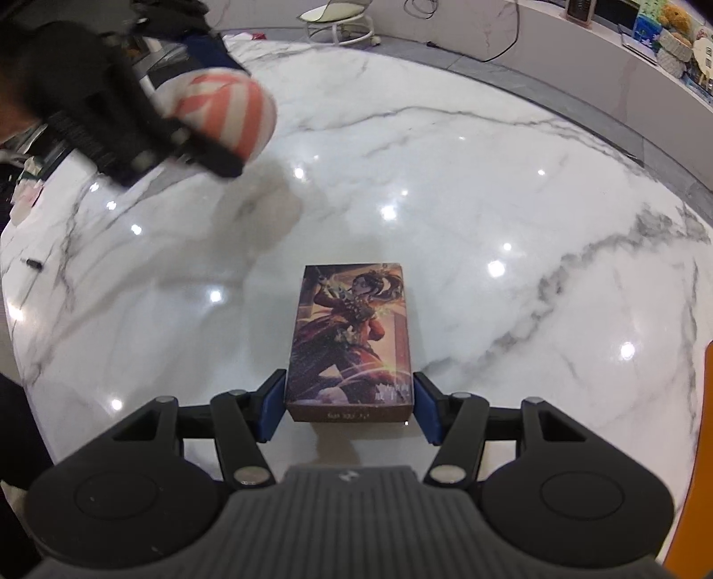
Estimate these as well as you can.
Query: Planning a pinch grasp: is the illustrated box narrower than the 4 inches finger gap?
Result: yes
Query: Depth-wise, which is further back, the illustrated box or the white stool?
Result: The white stool, by depth.
